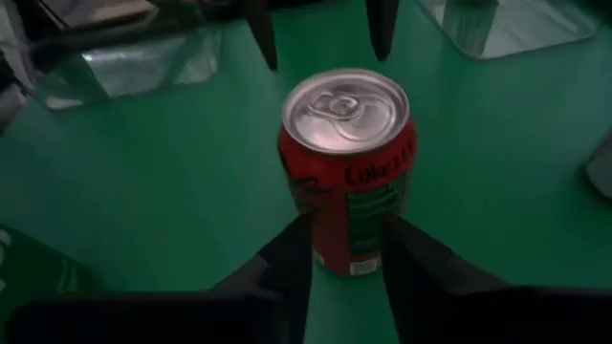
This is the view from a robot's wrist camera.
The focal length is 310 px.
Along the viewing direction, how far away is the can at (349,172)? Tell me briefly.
Close to 0.125m.
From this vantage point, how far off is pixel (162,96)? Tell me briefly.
Roughly 0.384m from the viewpoint.
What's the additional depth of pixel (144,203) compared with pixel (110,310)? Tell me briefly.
It's 0.245m farther away.
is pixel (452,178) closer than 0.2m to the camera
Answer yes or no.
No.
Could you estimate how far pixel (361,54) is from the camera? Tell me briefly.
I'd estimate 0.372m.
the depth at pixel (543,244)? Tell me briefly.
Close to 0.204m.
